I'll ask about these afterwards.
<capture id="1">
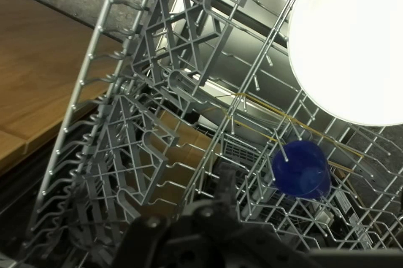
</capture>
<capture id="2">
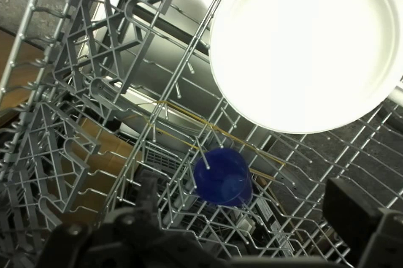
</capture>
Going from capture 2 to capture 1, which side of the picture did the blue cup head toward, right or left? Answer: right
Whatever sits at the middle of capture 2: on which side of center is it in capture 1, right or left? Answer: right
